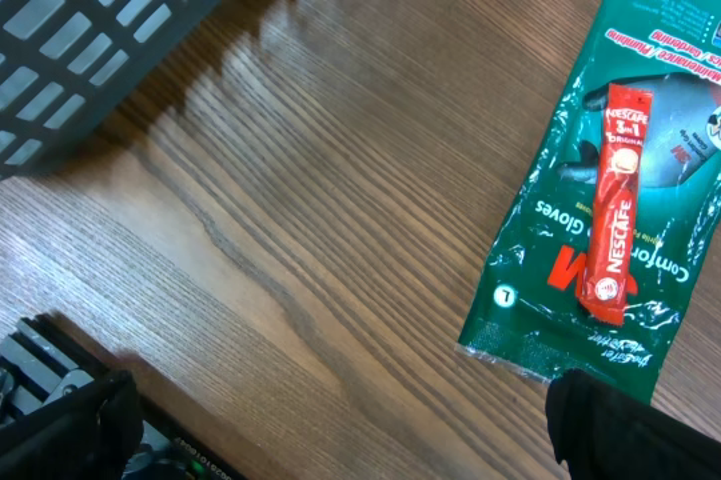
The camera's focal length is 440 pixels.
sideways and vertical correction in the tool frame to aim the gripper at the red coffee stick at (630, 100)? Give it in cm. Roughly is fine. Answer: right: 19 cm; up: 3 cm
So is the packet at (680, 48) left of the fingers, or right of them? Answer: right
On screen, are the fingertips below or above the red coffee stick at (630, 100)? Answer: below
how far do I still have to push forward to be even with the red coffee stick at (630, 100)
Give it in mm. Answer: about 228 mm
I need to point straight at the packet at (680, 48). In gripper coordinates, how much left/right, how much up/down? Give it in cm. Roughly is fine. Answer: right: 22 cm; up: 6 cm
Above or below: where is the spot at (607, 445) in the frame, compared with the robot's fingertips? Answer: below
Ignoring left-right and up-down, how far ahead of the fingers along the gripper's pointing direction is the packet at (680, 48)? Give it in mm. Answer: about 245 mm
